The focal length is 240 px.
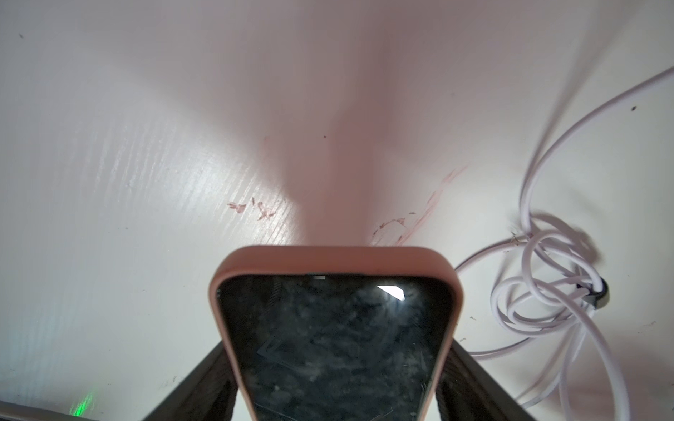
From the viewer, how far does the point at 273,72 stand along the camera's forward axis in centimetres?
10.4

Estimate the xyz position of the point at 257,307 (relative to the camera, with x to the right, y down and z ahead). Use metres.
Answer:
(-0.025, 0.028, 0.075)

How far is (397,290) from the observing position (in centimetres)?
7.0

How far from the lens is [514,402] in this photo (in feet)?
0.205

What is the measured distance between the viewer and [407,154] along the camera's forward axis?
4.92 inches

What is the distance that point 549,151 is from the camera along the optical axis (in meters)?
0.125

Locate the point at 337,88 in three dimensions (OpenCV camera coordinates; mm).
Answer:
(0, -52, 109)

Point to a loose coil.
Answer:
[545, 292]

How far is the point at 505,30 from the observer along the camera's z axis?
0.102 metres

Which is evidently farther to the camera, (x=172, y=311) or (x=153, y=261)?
(x=172, y=311)

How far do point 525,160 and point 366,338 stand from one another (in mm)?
123

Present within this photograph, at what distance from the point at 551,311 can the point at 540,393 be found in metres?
0.133

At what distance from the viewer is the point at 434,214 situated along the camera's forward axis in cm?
14.3

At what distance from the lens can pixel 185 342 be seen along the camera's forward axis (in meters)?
0.187

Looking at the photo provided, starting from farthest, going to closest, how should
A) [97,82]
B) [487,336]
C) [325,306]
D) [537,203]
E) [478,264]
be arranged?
1. [487,336]
2. [478,264]
3. [537,203]
4. [97,82]
5. [325,306]

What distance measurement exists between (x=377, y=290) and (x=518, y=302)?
155mm

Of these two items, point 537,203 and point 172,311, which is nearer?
point 537,203

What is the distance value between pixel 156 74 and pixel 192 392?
0.375ft
